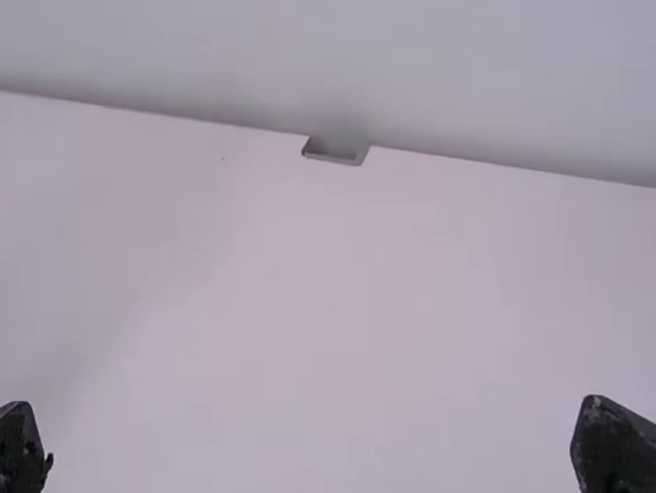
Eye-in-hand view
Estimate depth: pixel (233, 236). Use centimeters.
I'd estimate 48.6cm.
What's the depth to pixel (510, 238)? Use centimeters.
Maybe 44.5cm.
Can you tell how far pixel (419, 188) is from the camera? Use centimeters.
About 49.3cm from the camera.
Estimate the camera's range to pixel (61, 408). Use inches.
Around 15.8in.
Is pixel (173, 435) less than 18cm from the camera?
Nope
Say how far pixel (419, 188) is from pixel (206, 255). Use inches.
Close to 7.8in.
